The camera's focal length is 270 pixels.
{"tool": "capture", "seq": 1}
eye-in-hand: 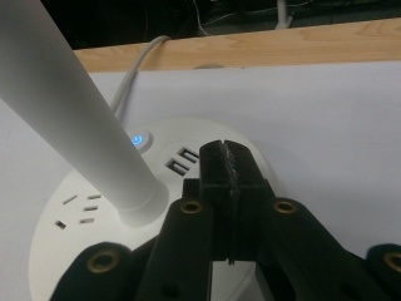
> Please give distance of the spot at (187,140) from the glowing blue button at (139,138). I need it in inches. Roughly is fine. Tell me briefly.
Around 1in.
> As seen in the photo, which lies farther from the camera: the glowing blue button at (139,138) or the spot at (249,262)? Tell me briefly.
The glowing blue button at (139,138), by depth.
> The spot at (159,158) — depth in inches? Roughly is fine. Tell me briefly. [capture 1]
Roughly 5in.
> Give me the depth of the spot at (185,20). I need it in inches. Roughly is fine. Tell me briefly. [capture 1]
Maybe 65in.
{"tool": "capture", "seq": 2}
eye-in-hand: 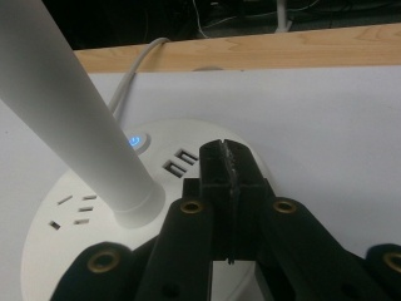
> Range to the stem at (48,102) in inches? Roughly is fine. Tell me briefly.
Depth: 3in.
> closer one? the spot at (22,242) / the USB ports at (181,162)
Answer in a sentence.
The USB ports at (181,162) is closer to the camera.
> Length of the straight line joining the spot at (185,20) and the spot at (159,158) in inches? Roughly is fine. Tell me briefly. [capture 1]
About 67in.
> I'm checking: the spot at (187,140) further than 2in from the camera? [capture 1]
Yes
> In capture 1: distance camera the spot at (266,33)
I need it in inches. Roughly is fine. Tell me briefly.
Roughly 12in from the viewpoint.
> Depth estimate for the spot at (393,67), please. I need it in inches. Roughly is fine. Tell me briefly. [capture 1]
7in.
